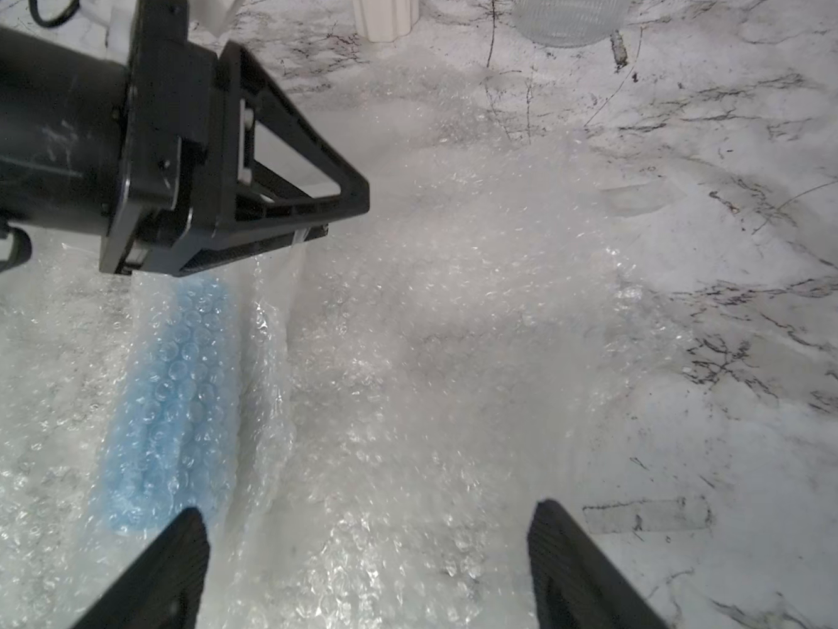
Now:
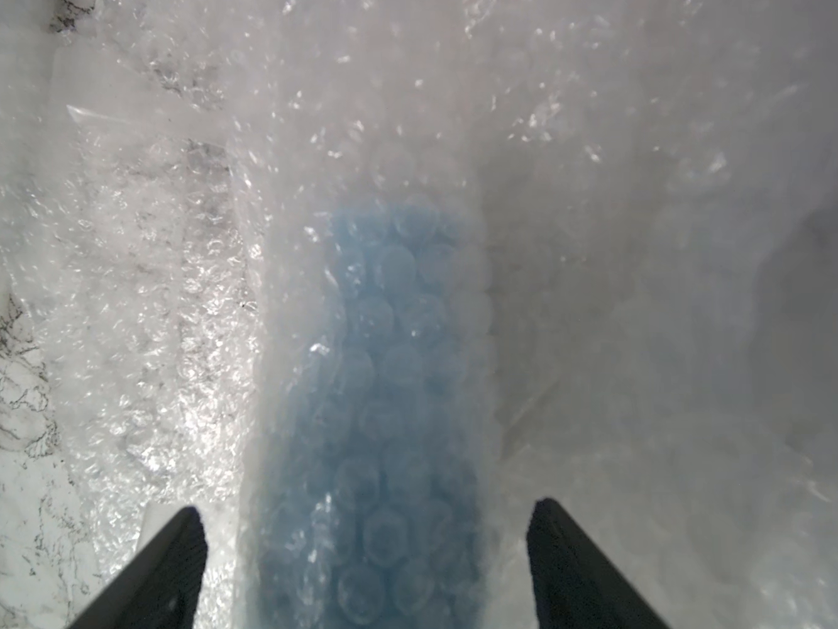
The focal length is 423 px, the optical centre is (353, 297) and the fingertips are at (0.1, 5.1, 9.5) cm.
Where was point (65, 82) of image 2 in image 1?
[44, 251]
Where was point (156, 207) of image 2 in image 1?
[84, 311]
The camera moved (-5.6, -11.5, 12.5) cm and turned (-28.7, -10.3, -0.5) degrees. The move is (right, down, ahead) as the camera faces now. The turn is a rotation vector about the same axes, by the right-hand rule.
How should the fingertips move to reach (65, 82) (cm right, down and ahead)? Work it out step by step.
In image 1: (44, 251)
Lens distortion: small, but non-square pixels can throw off triangulation
Depth ~ 19.8 cm
Right of the camera ~ -13.5 cm
Down from the camera ~ -9.4 cm
Offset = (right, down, depth) - fingertips = (-13.5, -9.4, 19.8) - (0.1, 5.1, 9.5) = (-13.6, -14.5, 10.3) cm
If I closed now, would that point be between the fingertips? no
